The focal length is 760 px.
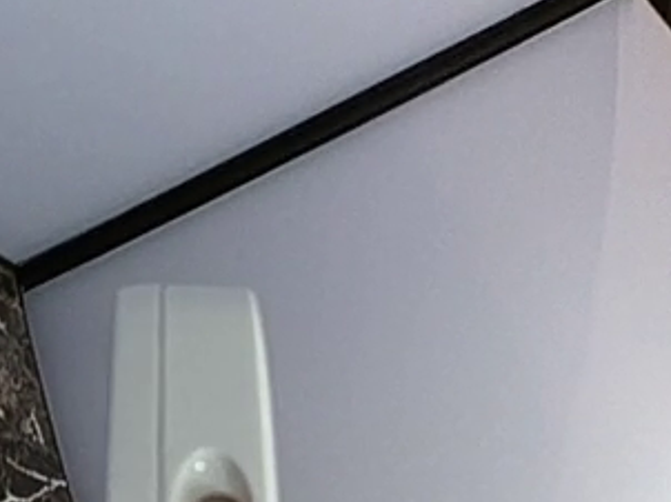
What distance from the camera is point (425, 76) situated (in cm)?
98.3

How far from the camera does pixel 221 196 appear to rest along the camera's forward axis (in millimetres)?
1017

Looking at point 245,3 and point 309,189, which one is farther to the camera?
point 309,189

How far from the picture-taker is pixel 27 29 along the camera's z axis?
0.65m

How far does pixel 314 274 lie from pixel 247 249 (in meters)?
0.10

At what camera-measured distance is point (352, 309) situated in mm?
931

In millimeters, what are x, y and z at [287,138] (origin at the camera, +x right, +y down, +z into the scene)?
(-62, -147, 995)

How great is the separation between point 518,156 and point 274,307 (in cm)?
36.0

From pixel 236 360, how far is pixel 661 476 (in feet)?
2.75

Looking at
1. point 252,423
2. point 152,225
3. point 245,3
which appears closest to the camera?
point 252,423

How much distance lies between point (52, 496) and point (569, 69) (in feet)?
2.71

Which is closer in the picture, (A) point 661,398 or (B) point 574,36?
(A) point 661,398

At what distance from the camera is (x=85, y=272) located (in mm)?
1030

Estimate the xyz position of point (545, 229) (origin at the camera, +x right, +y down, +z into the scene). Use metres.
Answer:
(0.255, -0.022, 0.904)

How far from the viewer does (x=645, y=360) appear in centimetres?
82.9

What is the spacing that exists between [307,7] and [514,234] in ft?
1.19

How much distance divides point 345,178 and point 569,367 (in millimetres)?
372

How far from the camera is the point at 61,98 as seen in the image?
75.5 cm

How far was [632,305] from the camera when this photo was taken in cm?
85.2

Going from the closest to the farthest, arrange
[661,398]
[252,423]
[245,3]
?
[252,423]
[245,3]
[661,398]

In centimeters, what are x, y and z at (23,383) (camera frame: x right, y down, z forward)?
(-37.1, 16.6, 86.0)

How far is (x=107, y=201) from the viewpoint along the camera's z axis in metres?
0.97

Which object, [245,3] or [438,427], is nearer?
[245,3]
